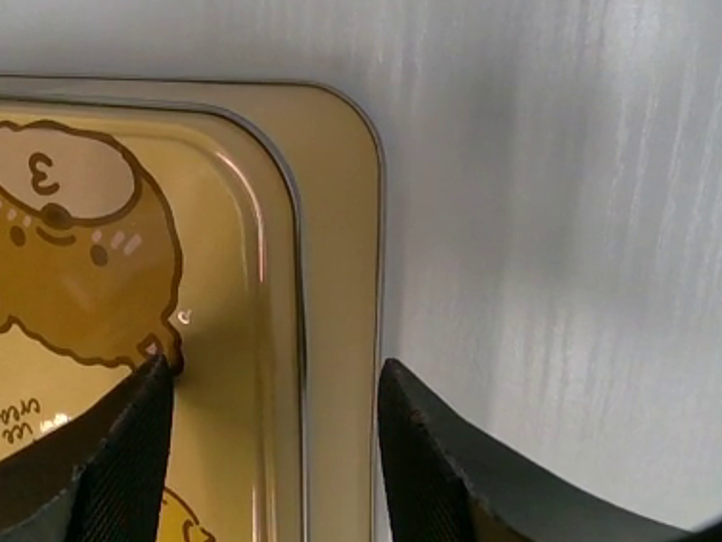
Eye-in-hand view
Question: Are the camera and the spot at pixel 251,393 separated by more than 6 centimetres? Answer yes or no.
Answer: yes

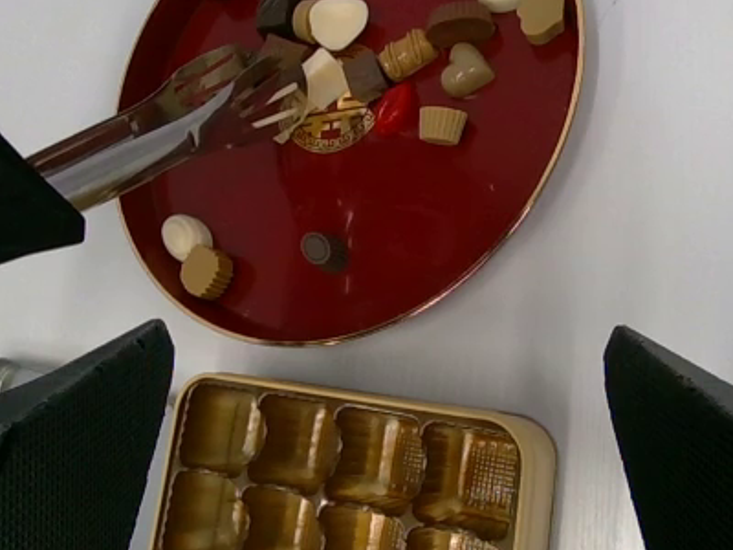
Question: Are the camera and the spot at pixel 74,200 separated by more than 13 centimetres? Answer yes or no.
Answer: yes

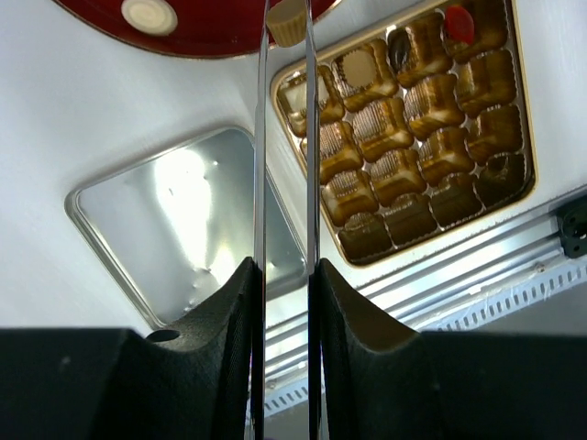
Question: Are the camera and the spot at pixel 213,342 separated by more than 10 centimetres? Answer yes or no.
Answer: no

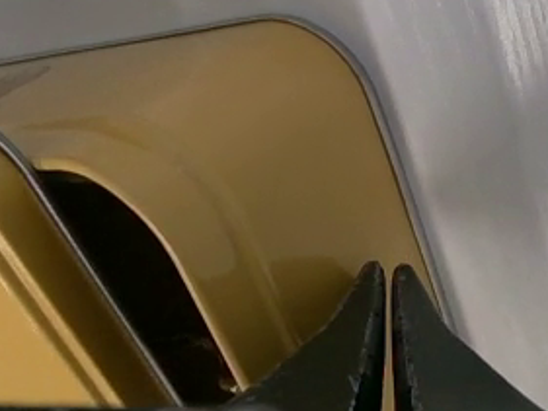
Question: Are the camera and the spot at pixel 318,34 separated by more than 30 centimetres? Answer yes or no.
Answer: no

